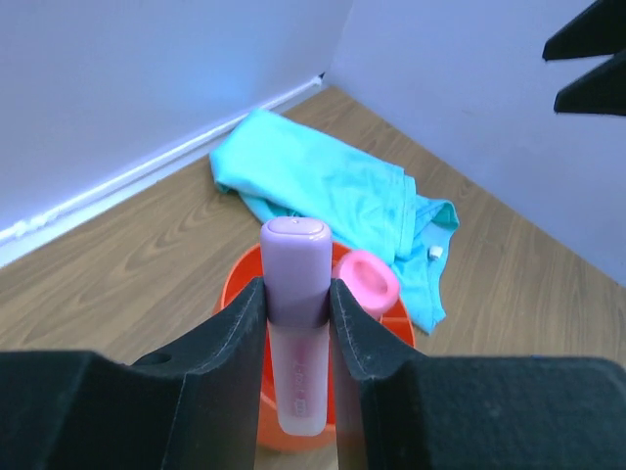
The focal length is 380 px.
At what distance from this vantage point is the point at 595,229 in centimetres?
63.0

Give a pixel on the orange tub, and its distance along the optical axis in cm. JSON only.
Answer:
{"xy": [233, 284], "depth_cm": 27.9}

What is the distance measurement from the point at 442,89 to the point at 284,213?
0.395m

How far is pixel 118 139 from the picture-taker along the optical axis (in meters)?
0.383

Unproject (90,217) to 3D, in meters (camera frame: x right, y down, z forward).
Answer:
(-0.217, -0.021, 0.367)

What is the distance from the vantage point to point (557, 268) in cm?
58.2

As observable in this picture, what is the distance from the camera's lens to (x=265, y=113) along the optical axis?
0.530 m

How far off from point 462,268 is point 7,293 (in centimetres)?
48.2

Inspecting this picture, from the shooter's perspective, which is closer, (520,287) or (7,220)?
(7,220)

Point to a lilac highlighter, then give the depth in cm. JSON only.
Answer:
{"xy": [294, 250], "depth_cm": 12.2}

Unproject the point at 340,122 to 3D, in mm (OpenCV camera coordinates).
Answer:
(41, -189, 620)

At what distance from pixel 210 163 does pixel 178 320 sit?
20.8cm

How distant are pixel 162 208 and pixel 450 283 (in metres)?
0.349

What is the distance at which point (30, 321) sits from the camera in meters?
0.291

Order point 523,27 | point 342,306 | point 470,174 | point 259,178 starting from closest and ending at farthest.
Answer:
point 342,306, point 259,178, point 523,27, point 470,174

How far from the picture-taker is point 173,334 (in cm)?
32.3

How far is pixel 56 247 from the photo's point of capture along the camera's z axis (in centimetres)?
33.3

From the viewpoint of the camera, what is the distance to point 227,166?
41.9cm

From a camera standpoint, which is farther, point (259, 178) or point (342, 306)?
point (259, 178)
